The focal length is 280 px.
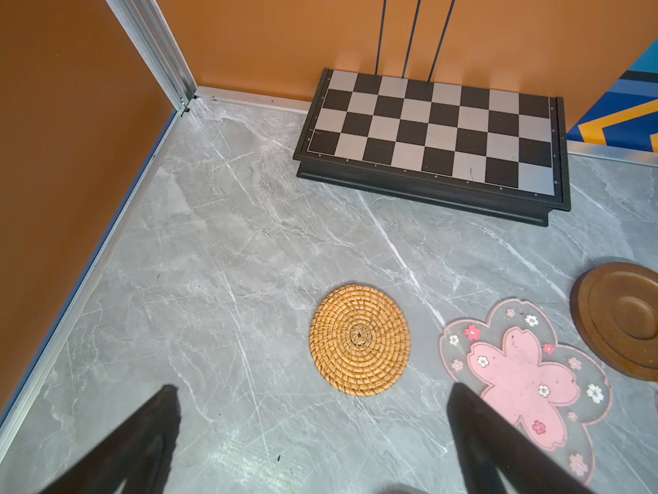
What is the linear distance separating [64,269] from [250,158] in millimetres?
299

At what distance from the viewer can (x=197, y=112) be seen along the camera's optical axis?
439 mm

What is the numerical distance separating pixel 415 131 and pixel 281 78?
235 mm

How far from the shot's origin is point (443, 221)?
354 millimetres

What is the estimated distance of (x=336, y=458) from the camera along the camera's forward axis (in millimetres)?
270

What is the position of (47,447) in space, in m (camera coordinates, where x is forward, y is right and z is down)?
(0.278, -0.297, 0.198)

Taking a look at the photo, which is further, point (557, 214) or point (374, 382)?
point (557, 214)

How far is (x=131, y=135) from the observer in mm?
425

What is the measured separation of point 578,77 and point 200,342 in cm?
53.3

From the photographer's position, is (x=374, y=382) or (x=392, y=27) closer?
(x=374, y=382)

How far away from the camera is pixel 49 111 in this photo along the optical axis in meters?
0.313

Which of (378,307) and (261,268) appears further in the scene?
(261,268)

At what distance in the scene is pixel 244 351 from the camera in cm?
30.6

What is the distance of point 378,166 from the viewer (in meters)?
0.342

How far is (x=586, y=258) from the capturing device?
33.2cm

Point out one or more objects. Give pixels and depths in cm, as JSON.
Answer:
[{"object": "rattan coaster", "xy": [360, 340], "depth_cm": 30.3}, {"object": "chessboard", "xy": [434, 131], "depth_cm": 35.7}]

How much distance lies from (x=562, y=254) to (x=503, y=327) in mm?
113

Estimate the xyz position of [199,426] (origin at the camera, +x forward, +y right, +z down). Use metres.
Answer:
(0.282, -0.135, 0.174)
